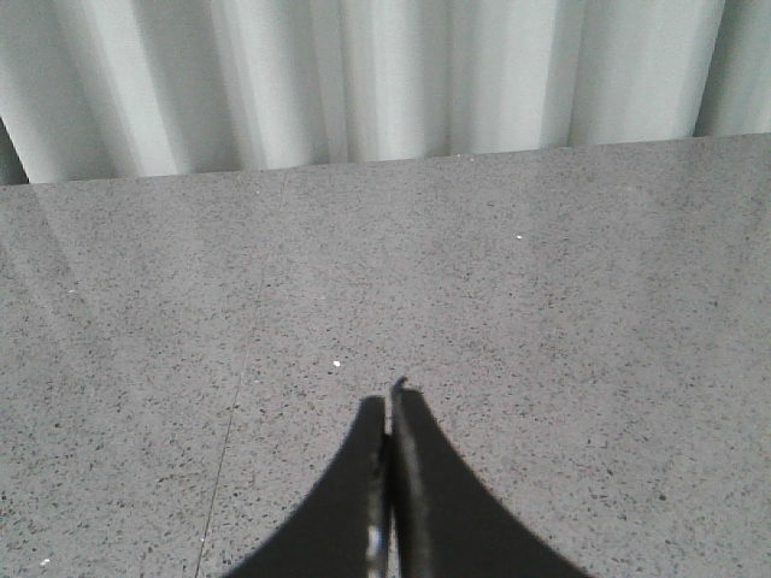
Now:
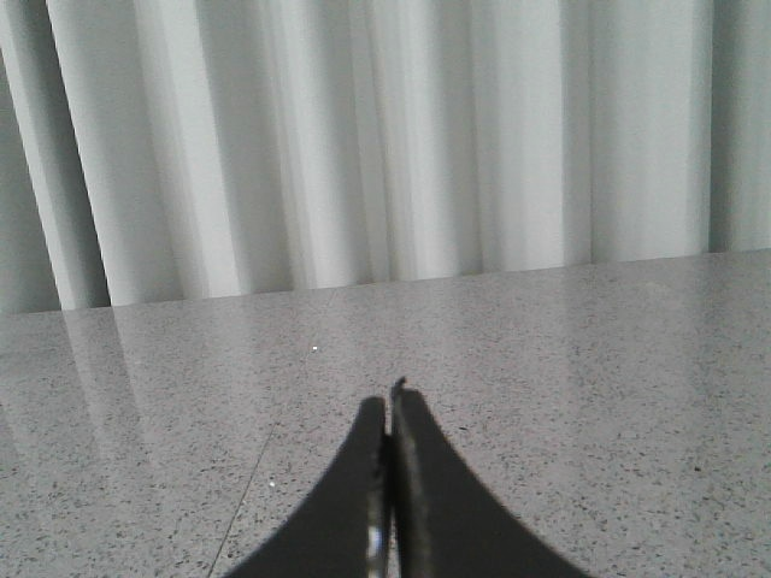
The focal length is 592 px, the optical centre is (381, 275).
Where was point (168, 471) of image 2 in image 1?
[123, 479]
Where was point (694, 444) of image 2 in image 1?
[661, 459]
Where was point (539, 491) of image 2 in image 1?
hidden
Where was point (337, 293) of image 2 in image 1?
[290, 179]
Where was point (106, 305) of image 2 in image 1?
[23, 182]
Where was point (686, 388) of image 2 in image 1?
[658, 369]
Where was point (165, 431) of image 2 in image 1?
[114, 414]
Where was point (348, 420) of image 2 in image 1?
[312, 405]
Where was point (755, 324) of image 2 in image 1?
[734, 266]
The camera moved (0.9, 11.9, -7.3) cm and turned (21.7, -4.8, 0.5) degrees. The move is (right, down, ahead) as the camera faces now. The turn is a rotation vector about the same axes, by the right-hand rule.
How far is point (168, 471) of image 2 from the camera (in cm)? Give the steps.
Same point in image 1: (123, 479)
Lens distortion: small
Without the rotation = (123, 479) rotated by (-21.7, 4.8, -0.5) degrees = (130, 772)
Disparity in y = 772 - 471 = 301 px
Pixels from centre = 772 - 275 = 497 px
Depth = (focal length × move down - pixels from centre × move ahead) / disparity = (592 × 11.9 - 497 × (-7.3)) / 301 = (7044.8 - (-3628.1)) / 301 = 10672.9 / 301 = 35.5 cm
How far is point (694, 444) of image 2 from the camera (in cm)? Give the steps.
Same point in image 1: (661, 459)
Lens distortion: small
Without the rotation = (661, 459) rotated by (-21.7, 4.8, -0.5) degrees = (804, 770)
Disparity in y = 770 - 444 = 326 px
Pixels from centre = 770 - 275 = 495 px
Depth = (focal length × move down - pixels from centre × move ahead) / disparity = (592 × 11.9 - 495 × (-7.3)) / 326 = (7044.8 - (-3613.5)) / 326 = 10658.3 / 326 = 32.7 cm
